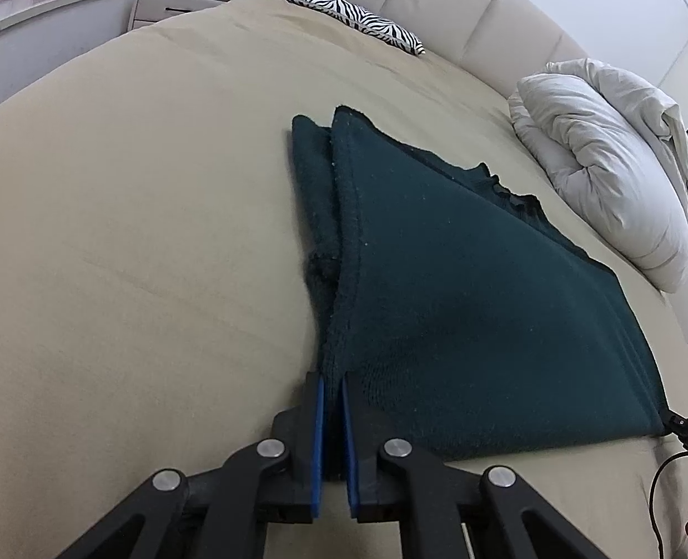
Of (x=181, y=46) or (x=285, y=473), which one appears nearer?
(x=285, y=473)

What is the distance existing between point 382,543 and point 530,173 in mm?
709

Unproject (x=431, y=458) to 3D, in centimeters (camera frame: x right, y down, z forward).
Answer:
(2.2, 4.3, 7.4)

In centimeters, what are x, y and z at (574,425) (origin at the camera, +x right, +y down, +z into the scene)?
(15.9, 9.7, 17.8)

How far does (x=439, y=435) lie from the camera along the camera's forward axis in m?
0.13

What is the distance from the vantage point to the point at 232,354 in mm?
118

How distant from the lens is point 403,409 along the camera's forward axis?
0.437 feet

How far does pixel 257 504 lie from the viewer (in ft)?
0.20

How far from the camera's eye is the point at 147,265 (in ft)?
0.41

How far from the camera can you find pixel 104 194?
133mm

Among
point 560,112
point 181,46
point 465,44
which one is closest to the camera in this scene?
point 181,46

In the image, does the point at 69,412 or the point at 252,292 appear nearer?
the point at 69,412

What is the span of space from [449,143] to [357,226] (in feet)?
1.04

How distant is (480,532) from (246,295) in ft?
0.39

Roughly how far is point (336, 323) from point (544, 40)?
2065 mm

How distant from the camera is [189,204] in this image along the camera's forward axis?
0.15 m

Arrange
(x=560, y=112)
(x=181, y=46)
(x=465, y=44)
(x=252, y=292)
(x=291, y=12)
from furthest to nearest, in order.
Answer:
(x=465, y=44) > (x=291, y=12) > (x=560, y=112) > (x=181, y=46) > (x=252, y=292)

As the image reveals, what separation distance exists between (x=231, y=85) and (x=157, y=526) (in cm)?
32.2

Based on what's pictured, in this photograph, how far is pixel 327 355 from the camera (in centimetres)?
13.0

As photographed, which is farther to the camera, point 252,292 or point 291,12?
point 291,12

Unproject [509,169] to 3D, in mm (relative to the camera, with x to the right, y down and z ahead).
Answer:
(283, -188, 513)

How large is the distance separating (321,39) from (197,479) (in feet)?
2.56

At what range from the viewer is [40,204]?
0.11 meters
